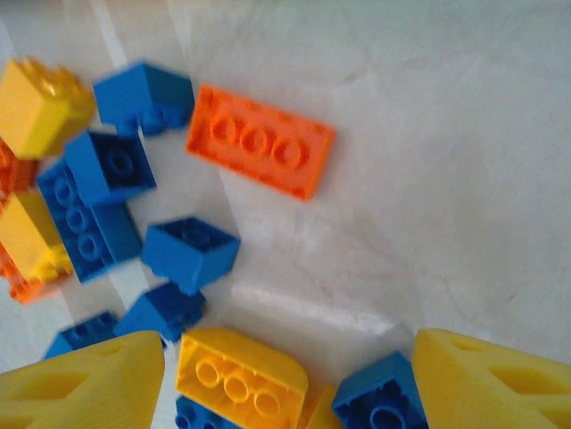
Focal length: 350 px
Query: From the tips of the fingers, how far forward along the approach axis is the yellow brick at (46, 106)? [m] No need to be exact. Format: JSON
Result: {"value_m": 0.11}
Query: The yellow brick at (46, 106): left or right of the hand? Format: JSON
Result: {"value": "left"}
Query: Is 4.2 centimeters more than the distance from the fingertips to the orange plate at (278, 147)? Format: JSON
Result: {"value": false}
